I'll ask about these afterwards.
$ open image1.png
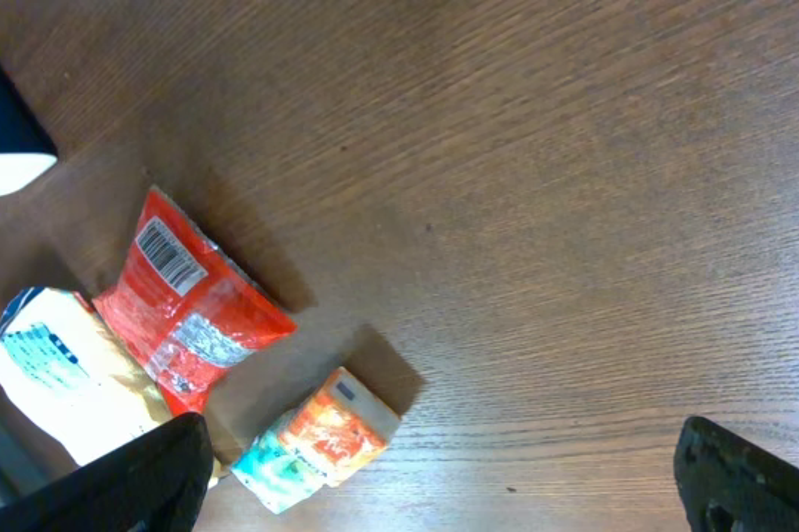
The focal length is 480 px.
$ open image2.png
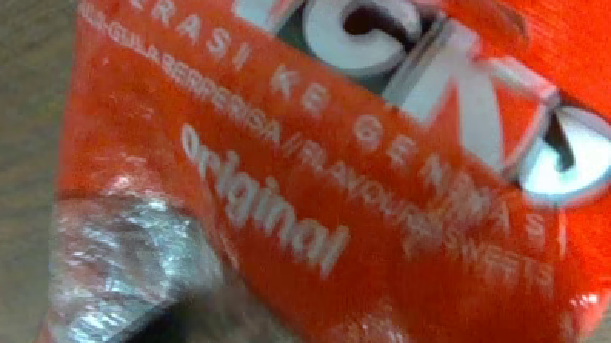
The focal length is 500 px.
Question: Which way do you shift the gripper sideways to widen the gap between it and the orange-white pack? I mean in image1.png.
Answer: right

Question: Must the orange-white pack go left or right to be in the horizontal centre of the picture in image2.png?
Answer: left

